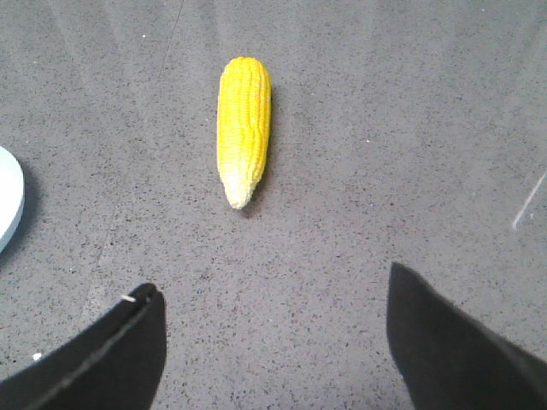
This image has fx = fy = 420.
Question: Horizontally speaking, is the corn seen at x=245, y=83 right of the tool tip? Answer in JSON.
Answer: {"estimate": false}

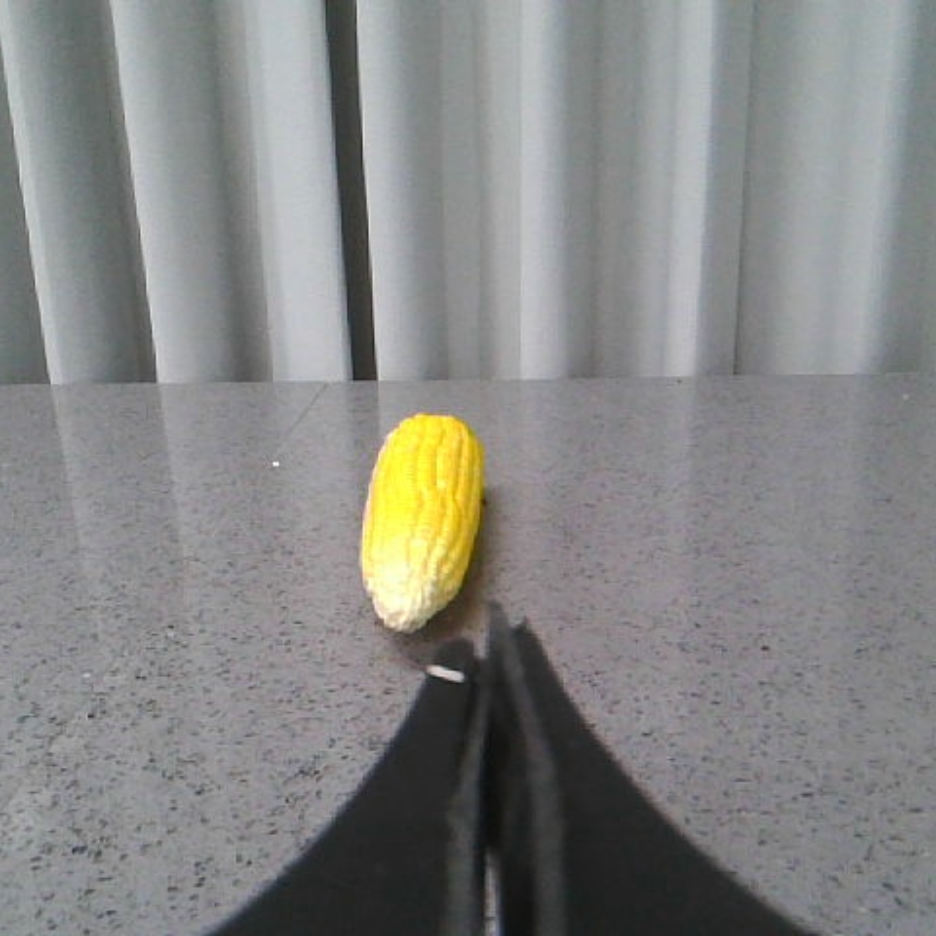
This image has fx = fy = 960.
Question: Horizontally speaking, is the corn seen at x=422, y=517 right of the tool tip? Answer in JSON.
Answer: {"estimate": false}

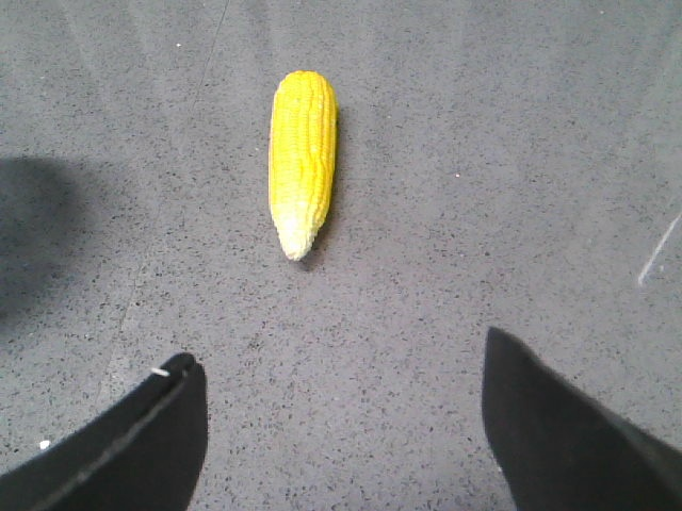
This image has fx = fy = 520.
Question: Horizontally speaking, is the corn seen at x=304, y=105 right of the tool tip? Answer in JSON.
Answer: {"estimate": false}

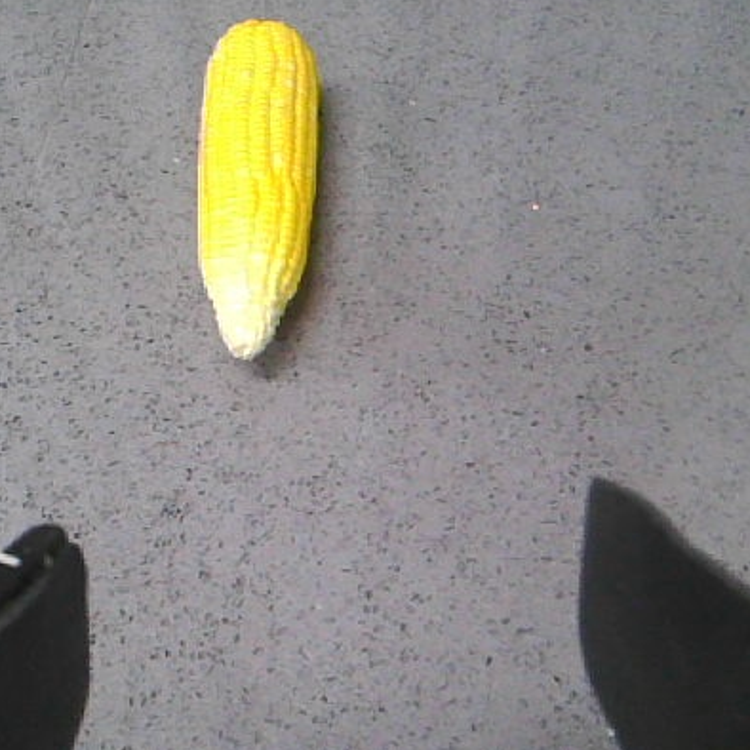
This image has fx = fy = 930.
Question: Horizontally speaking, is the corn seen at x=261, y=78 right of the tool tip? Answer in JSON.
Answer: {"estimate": false}

